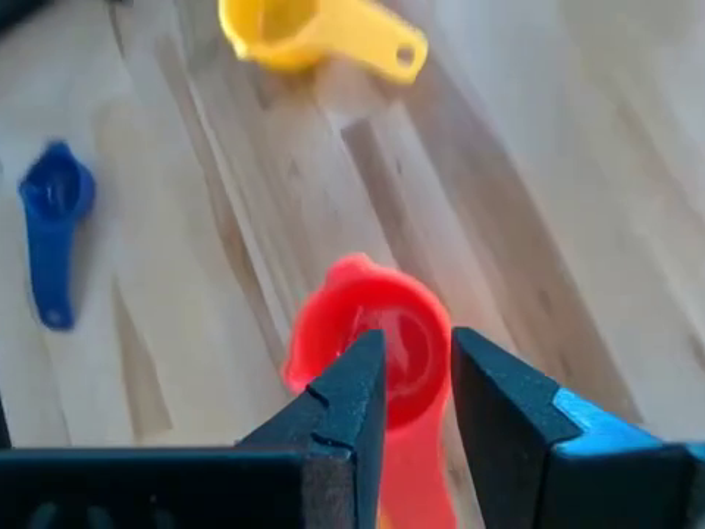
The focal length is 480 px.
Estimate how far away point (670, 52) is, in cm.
26.6
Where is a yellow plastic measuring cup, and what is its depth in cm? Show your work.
Pixel: (282, 31)
Edge pixels: (221, 23), (426, 45)
Span in the image = √((426 − 221)² + (45 − 23)²) = 206 px
Physical span ≈ 12.9 cm
Depth = focal length × physical span ÷ span in the image = 480 × 12.9 ÷ 206 = 30.1 cm
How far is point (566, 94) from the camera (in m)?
0.28
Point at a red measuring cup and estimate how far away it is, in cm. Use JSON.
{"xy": [370, 296], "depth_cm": 25.9}
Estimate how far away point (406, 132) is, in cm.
30.0
